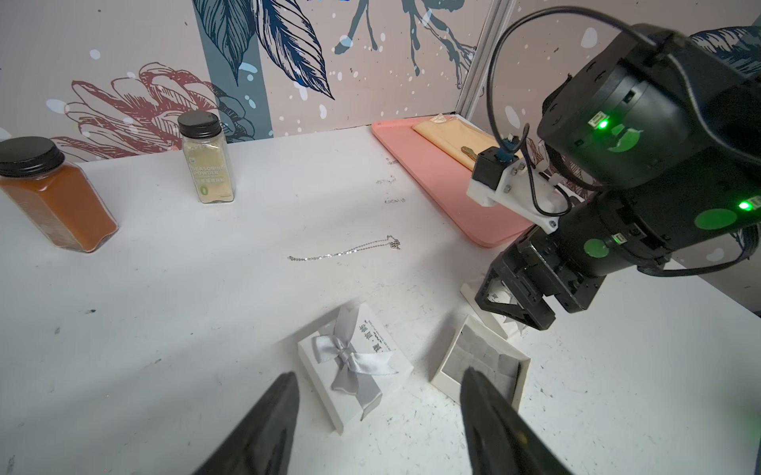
**Question:** Gripper needs to go left or right to reach the bow-topped box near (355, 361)? Format: JSON
**Answer:** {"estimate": "left"}

**Question:** How far must I push the gripper forward so the fingertips line up with the bow-topped box? Give it in mm. Format: JSON
**Answer:** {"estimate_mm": 92}

